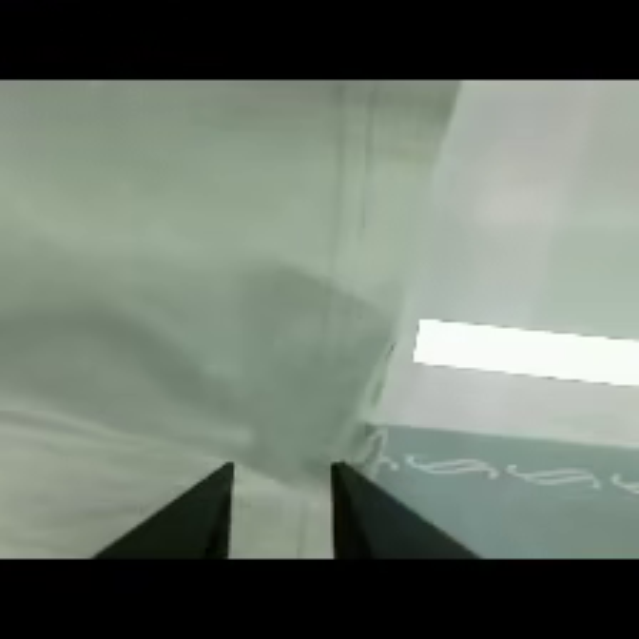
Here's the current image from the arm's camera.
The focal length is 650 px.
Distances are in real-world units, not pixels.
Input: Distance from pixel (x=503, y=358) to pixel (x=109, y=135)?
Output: approximately 137 mm
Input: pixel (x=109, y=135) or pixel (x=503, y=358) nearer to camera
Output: pixel (x=109, y=135)
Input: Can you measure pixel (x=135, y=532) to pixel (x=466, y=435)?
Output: approximately 140 mm
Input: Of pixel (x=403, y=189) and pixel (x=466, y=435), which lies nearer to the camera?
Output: pixel (x=403, y=189)
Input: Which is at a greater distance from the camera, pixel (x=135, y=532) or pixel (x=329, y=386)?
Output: pixel (x=329, y=386)
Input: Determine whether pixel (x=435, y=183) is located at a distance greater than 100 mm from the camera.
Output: yes
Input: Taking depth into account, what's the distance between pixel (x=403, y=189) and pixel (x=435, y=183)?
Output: approximately 8 mm
